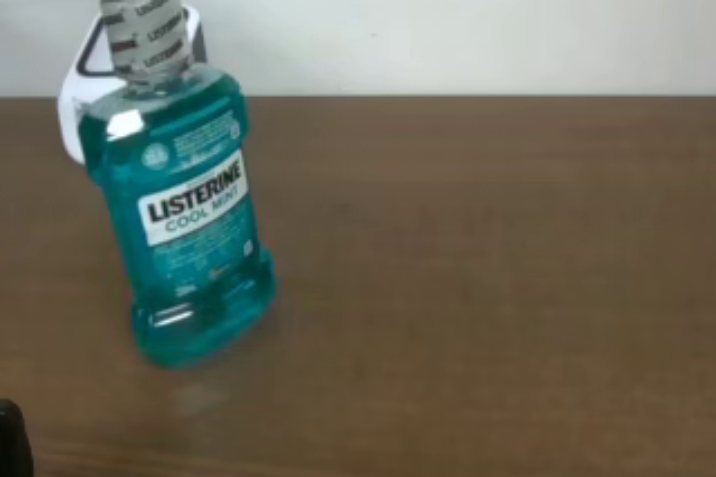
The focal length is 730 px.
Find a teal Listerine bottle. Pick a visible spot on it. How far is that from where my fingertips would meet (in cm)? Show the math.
Where the fingertips would meet: pixel (374, 441), depth ≈ 9.5 cm
Teal Listerine bottle: pixel (166, 128), depth ≈ 31.5 cm
Ahead = object depth - fingertip depth = 31.5 - 9.5 = 22.0 cm
Right of the fingertips ≈ -9.1 cm
Down from the fingertips ≈ -5.5 cm
Total distance = √(ahead² + right² + down²) = √(22.0² + (-9.1)² + (-5.5)²) = 24.4 cm
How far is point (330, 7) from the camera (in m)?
0.614
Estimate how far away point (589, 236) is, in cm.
43.4
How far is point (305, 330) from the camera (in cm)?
37.4
